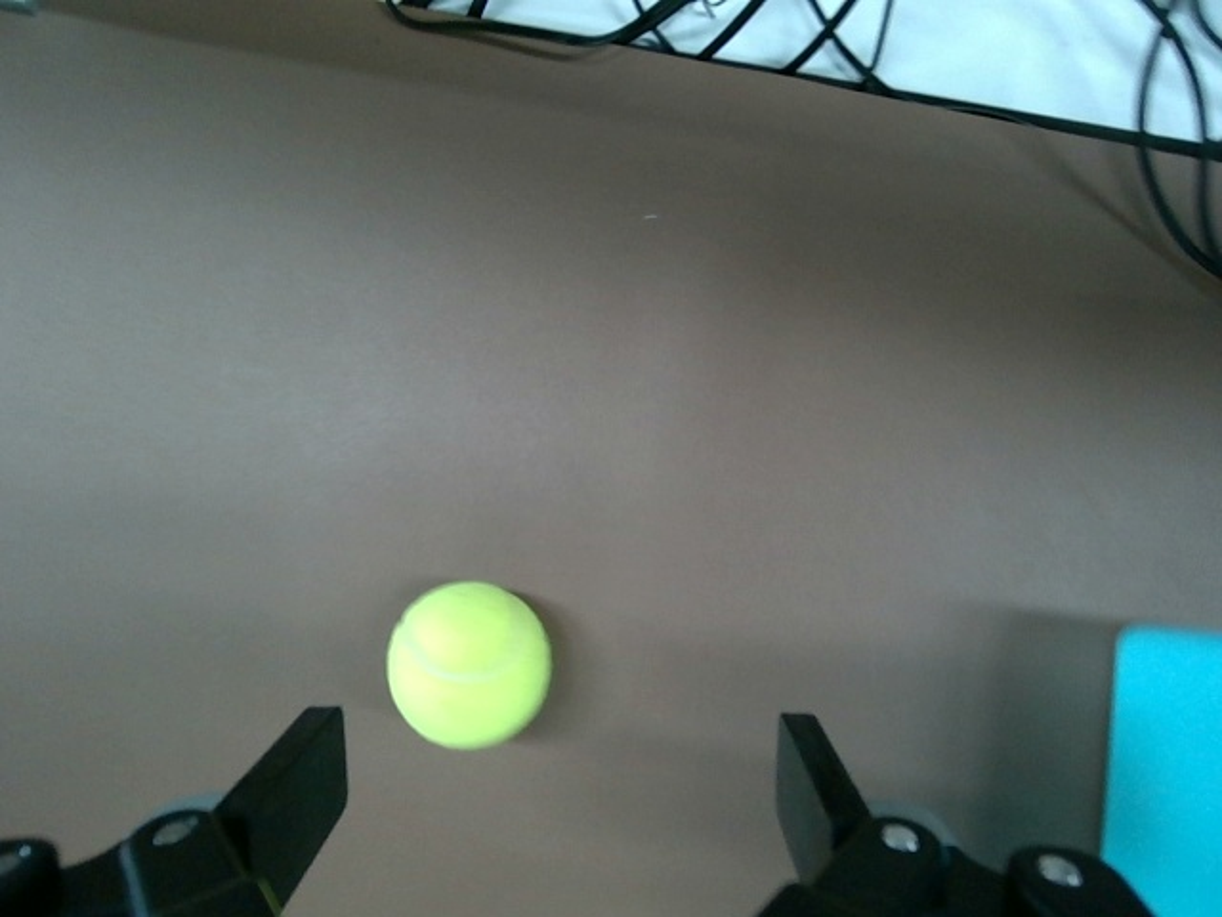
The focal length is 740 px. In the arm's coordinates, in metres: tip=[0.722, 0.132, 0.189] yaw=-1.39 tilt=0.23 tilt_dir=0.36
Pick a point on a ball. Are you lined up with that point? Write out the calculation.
Ball: at (468, 658)
Spot straight below the gripper: (607, 628)
Offset right in the picture ≈ -0.057 m
Offset up in the picture ≈ -0.007 m
Picture right, in the arm's axes = (cos(yaw), sin(yaw)) = (cos(-1.39), sin(-1.39)) = (0.180, -0.984)
Picture up, in the arm's axes = (-sin(yaw), cos(yaw)) = (0.984, 0.180)
Move = offset right · picture right + offset up · picture up = -0.057 · (0.180, -0.984) + (-0.007) · (0.984, 0.180) = (-0.017, 0.055) m
Goal = tip + move = (0.722, 0.132) + (-0.017, 0.055) = (0.705, 0.187) m
Length of the move = √((-0.017)² + 0.055²) = 0.058 m
Lined up (within 0.02 m)? 0.058 ≥ 0.02, so no
